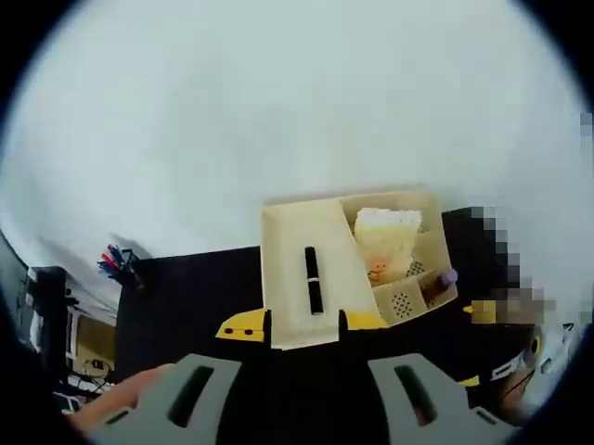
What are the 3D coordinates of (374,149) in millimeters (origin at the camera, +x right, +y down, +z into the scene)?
(122, -121, 295)

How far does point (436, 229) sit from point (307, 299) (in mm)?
300

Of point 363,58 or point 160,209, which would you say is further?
point 160,209

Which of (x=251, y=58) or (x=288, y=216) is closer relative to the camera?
(x=251, y=58)

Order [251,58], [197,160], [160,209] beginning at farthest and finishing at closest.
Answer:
[160,209] → [197,160] → [251,58]

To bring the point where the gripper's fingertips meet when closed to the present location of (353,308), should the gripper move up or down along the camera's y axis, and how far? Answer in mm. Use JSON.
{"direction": "down", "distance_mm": 51}

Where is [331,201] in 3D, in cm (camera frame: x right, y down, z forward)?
(5.1, -3.5, 32.5)

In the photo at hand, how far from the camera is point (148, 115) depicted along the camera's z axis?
0.581 ft

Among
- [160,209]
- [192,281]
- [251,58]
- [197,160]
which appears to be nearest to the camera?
[251,58]

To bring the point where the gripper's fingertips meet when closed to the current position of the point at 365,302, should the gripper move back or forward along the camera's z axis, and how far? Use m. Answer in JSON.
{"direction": "forward", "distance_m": 0.089}

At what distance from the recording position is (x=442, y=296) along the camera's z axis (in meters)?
0.301

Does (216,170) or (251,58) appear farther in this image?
(216,170)

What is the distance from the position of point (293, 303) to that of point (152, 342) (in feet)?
1.181

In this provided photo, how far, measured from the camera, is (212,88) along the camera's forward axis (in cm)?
18.2

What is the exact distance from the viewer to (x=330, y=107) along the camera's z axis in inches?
9.07

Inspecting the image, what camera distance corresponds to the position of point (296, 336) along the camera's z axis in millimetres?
192

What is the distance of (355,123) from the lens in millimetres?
255

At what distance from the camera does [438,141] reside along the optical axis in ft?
0.950

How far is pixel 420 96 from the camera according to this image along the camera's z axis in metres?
0.219

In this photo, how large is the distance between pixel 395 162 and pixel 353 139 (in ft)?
0.348

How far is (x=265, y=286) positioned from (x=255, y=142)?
0.634ft

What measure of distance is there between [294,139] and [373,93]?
0.135m

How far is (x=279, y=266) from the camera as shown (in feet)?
0.846

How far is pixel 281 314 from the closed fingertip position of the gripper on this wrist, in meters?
0.105

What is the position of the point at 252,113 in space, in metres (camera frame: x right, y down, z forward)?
(-0.062, -0.142, 0.221)

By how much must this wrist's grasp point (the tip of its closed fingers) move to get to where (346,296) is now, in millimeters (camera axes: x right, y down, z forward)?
(58, 39, 99)

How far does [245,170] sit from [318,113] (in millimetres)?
138
